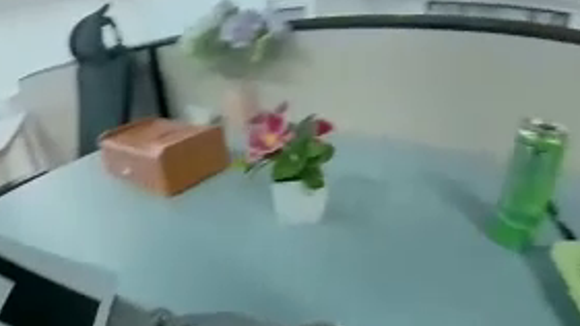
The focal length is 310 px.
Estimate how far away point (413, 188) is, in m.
0.479
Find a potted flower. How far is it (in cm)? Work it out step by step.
Location: (296, 151)
Endpoints: (246, 160), (324, 165)
Apparent size = √((324 - 246)² + (165 - 160)²) = 78 px
Real size ≈ 8.8 cm
Depth = focal length × real size / apparent size = 310 × 8.8 / 78 = 35.0 cm
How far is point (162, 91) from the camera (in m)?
0.931
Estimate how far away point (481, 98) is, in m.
0.551
